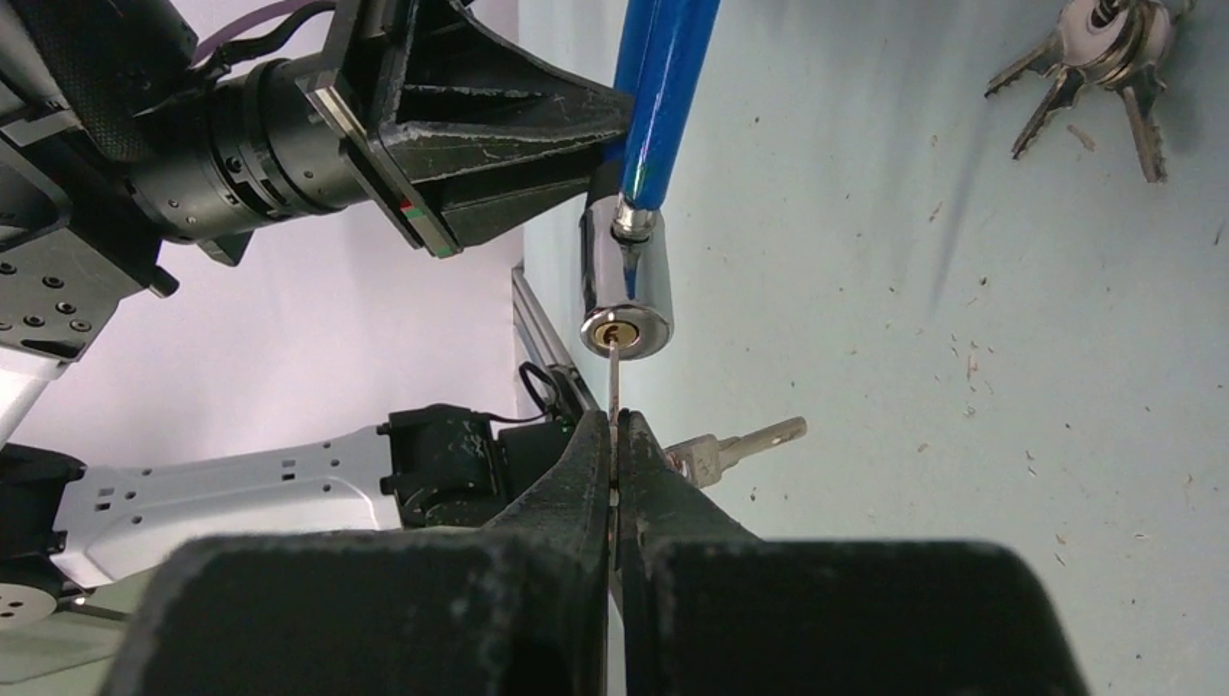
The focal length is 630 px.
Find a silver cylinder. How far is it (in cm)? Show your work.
Pixel: (625, 267)
Opposite edges: (582, 278), (669, 277)
Apparent span = sqrt((669 - 582)**2 + (278 - 277)**2) = 87 px
True span ~ 2.0 cm
Distance = focal length * true span / apparent span = 630 * 2.0 / 87 = 14.5 cm
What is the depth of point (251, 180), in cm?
23.1
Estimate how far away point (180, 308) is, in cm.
63.7
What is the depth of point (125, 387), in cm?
65.6
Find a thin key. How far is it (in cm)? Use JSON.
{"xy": [1068, 83], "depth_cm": 12.0}
